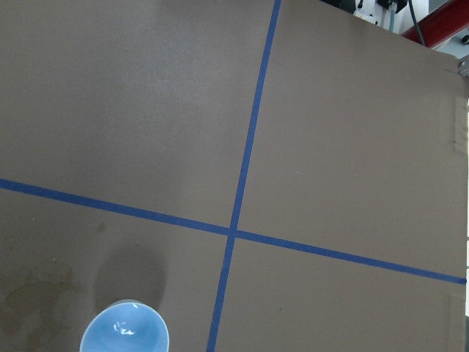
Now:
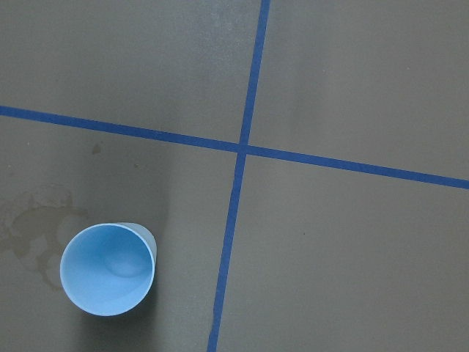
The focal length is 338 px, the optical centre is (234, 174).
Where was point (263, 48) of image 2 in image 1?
[252, 149]
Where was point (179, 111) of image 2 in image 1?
[180, 197]
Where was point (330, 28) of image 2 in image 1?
[304, 138]
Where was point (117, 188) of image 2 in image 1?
[117, 265]
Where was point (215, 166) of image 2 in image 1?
[208, 247]
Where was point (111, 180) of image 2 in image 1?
[112, 258]
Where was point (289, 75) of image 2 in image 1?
[272, 173]
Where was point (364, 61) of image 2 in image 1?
[328, 165]
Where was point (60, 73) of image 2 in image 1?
[74, 156]
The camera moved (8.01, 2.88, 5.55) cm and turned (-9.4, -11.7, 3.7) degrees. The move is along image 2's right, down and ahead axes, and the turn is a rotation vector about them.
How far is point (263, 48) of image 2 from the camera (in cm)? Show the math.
Same point in image 1: (252, 149)
Lens distortion: small
Without the rotation = (252, 149) rotated by (9.4, 11.7, -3.7) degrees = (321, 87)
Parallax in x = 321 - 263 = 58 px
Pixels from centre = 321 - 234 = 87 px
Depth = (focal length × move right - pixels from centre × move ahead) / parallax = (338 × 8.01 - 87 × 5.55) / 58 = (2707.38 - 482.85) / 58 = 2224.53 / 58 = 38.4 cm
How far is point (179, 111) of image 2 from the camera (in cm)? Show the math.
Same point in image 1: (180, 197)
Lens distortion: small
Without the rotation = (180, 197) rotated by (9.4, 11.7, -3.7) degrees = (249, 142)
Parallax in x = 249 - 179 = 70 px
Pixels from centre = 249 - 234 = 15 px
Depth = (focal length × move right - pixels from centre × move ahead) / parallax = (338 × 8.01 - 15 × 5.55) / 70 = (2707.38 - 83.25) / 70 = 2624.13 / 70 = 37.5 cm
